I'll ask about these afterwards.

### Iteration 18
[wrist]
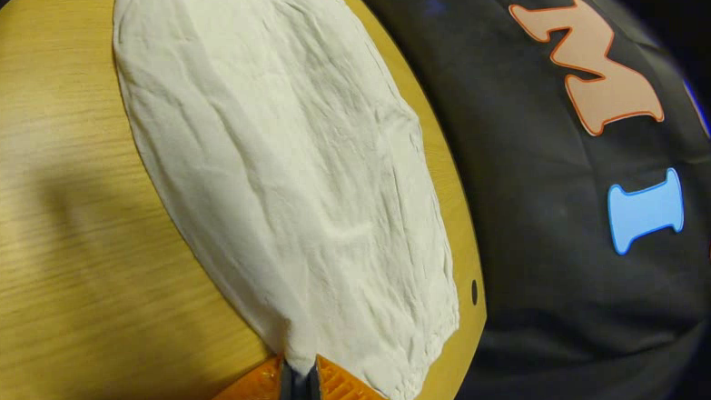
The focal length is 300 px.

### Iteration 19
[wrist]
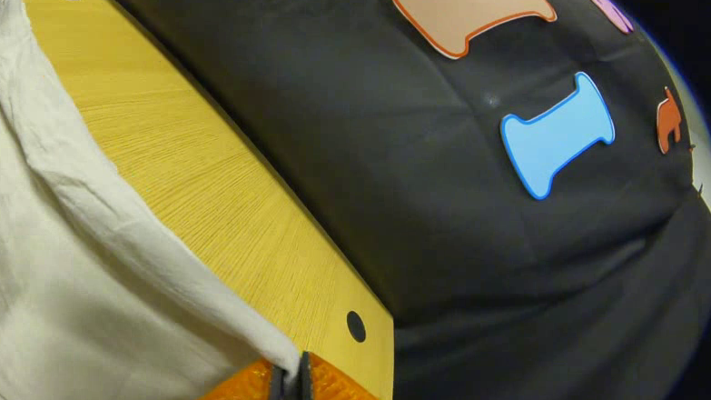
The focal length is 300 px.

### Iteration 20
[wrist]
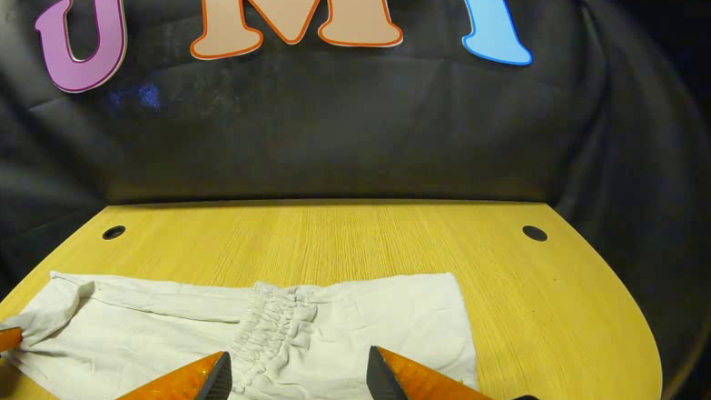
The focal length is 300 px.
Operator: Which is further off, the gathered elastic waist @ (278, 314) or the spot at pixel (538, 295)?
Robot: The spot at pixel (538, 295)
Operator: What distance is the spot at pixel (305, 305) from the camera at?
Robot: 29.1 cm
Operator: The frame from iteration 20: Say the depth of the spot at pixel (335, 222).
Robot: 53.6 cm
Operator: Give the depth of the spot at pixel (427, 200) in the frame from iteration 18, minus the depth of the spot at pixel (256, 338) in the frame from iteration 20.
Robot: 11.9 cm
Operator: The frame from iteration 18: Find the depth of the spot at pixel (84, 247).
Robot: 6.7 cm
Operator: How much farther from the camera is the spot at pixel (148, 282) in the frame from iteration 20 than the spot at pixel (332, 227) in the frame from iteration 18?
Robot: 15.2 cm
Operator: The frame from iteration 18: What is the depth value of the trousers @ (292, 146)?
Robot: 15.8 cm
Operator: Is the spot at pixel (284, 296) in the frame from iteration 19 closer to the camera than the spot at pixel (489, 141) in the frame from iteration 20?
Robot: Yes
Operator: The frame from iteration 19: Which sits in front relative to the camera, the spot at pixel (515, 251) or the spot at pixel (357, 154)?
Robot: The spot at pixel (357, 154)
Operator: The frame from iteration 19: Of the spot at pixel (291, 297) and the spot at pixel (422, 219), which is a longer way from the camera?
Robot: The spot at pixel (422, 219)
